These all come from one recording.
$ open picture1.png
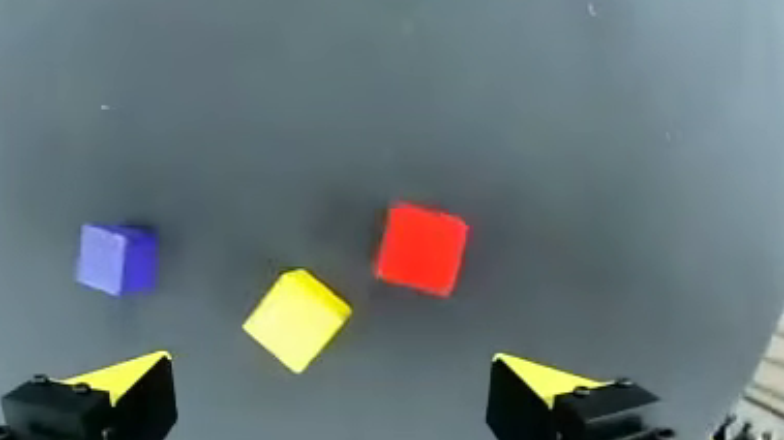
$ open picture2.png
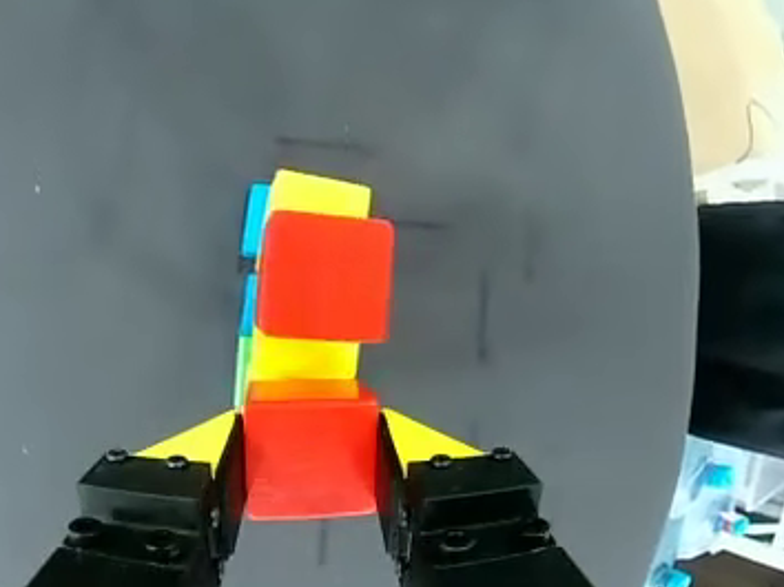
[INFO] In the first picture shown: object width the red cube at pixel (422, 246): 3 cm
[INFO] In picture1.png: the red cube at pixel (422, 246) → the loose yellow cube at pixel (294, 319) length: 6 cm
